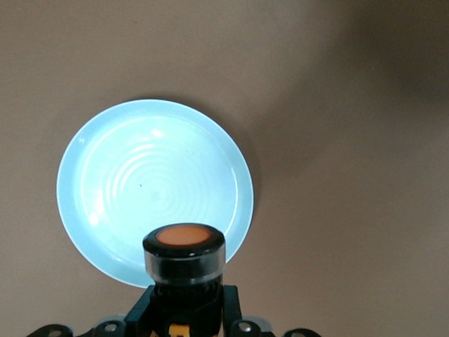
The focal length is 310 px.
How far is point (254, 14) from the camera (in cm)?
26.5
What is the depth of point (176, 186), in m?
0.302
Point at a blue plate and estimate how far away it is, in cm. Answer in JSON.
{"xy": [151, 164], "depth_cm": 29.6}
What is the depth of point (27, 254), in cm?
32.8
